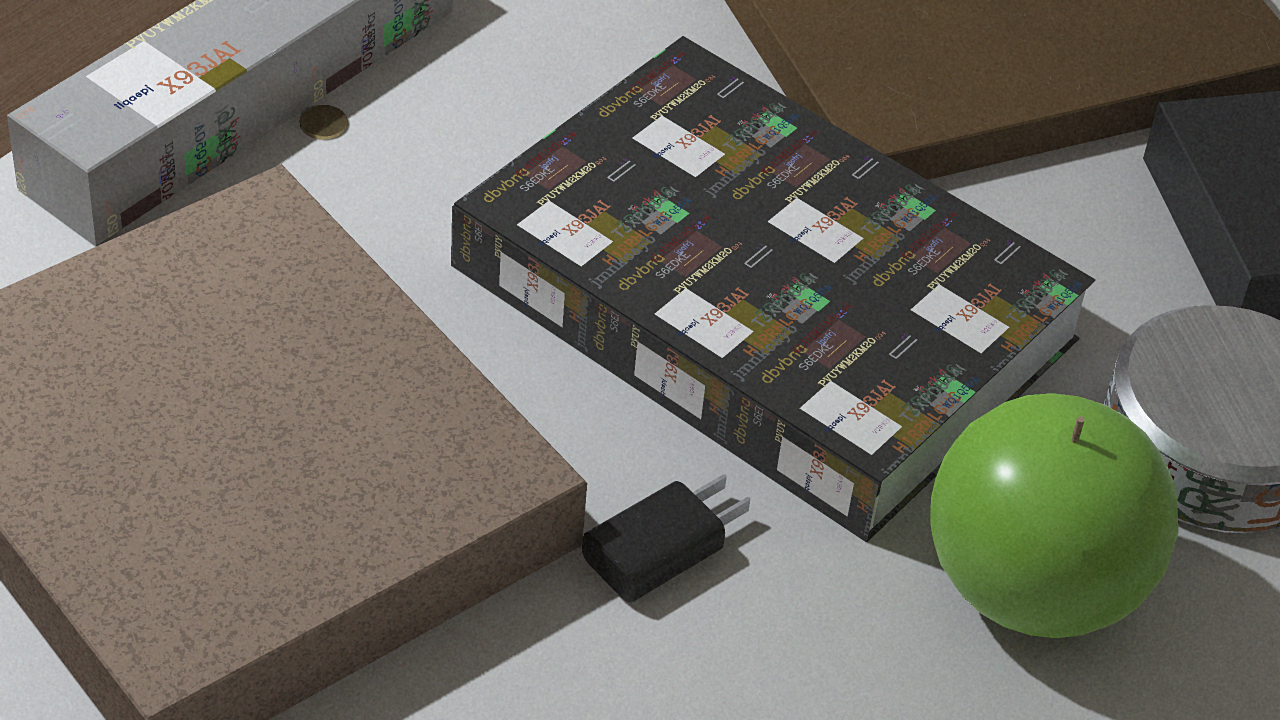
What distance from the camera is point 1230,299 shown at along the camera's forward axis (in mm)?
995

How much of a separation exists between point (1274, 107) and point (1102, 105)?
0.219 ft

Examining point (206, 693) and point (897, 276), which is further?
point (897, 276)

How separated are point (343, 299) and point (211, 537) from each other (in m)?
0.115

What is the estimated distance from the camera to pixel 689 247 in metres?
0.966

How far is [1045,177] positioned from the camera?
105.3cm

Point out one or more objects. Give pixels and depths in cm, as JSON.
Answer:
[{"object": "charger", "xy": [658, 538], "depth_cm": 89.3}]

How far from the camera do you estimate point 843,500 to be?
913mm

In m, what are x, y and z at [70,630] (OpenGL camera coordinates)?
(-0.179, -0.085, -0.834)

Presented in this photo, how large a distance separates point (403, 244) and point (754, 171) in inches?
5.33

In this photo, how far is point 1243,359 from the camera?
0.942m

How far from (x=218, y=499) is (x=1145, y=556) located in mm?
301

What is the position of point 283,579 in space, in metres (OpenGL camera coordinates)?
(-0.114, -0.070, -0.846)

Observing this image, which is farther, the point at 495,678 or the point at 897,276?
the point at 897,276

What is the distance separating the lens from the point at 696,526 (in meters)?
0.898

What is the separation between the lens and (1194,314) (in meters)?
0.956

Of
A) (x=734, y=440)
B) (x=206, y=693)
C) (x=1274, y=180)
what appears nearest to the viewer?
(x=206, y=693)

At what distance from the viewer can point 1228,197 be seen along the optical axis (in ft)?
3.297
